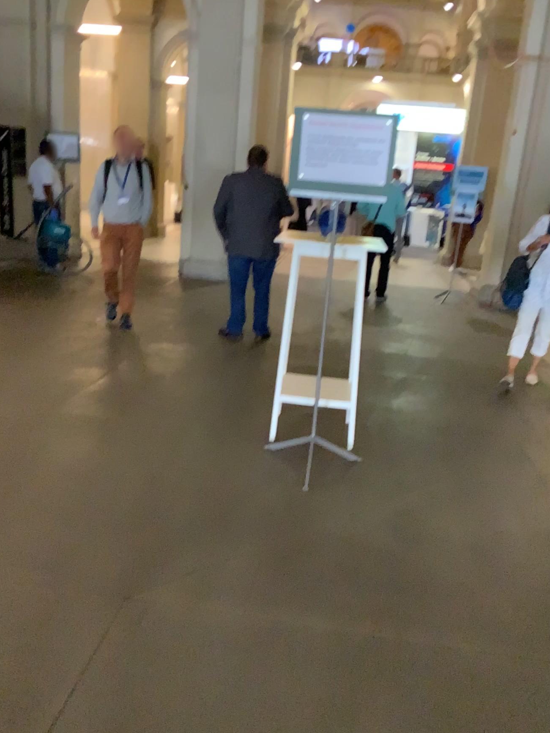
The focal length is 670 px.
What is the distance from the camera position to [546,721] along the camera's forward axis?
201 centimetres

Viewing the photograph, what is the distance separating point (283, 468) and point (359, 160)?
63.2 inches

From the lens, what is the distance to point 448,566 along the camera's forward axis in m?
2.77

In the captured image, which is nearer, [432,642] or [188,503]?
[432,642]

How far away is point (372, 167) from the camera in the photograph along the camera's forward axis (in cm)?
320

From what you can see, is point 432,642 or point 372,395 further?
point 372,395

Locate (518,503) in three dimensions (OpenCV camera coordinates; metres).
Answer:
(1.24, 0.70, 3.41)

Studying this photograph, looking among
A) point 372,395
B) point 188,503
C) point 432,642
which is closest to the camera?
point 432,642

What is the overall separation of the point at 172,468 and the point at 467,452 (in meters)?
1.76

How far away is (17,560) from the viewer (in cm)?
255

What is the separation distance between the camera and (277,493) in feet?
10.8

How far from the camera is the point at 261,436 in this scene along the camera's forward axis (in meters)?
3.98

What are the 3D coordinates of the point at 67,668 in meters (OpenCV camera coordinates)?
(-0.63, 0.92, 2.05)

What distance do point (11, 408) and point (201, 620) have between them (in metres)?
2.26

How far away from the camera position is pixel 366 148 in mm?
3195

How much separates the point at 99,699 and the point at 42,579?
65cm

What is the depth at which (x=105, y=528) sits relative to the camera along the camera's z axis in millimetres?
2831

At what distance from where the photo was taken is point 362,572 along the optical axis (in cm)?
267

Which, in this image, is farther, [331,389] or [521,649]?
[331,389]

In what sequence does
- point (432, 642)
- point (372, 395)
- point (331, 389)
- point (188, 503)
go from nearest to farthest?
point (432, 642) → point (188, 503) → point (331, 389) → point (372, 395)

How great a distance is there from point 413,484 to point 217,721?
6.22ft

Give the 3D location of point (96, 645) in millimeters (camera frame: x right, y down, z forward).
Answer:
(-572, 897, 2153)

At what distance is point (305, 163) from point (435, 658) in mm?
2232
